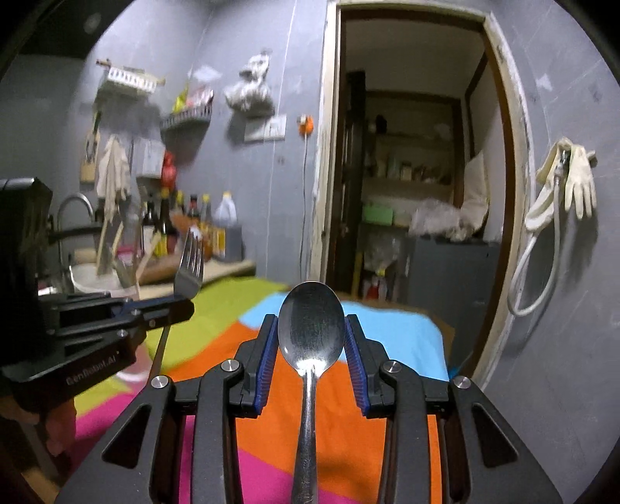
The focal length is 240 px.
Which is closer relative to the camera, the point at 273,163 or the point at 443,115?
the point at 273,163

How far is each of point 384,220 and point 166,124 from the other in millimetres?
1613

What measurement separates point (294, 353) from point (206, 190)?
0.971 m

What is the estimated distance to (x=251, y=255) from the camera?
35.04 inches

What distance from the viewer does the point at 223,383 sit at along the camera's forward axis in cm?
7.0

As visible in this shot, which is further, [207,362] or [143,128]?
[143,128]

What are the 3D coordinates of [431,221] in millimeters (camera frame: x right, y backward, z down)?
(638, -1101, -194)

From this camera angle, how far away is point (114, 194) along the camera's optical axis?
67.9 centimetres

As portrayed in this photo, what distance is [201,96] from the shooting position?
0.786 meters

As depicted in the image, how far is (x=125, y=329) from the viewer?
104mm

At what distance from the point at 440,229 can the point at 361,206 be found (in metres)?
0.680

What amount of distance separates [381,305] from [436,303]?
0.711 meters

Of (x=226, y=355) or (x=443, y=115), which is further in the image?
(x=443, y=115)

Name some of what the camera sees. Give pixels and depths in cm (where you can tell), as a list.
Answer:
- metal spoon (312,337): 11.4 cm
- tap (78,195)
- fork (190,265): 17.2 cm

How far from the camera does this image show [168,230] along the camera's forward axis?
0.793m

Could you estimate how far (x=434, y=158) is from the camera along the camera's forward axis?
5.514ft

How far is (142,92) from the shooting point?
618 millimetres

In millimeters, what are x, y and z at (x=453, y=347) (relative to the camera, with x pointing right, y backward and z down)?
(761, -1011, 464)
